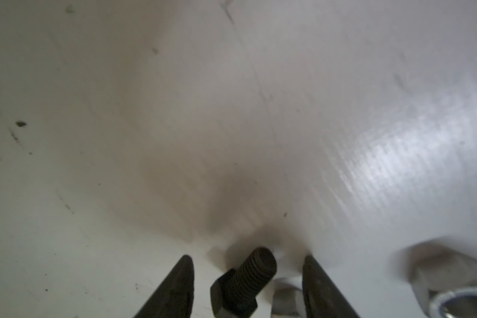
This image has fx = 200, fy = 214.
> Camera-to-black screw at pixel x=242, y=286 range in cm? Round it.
9 cm.
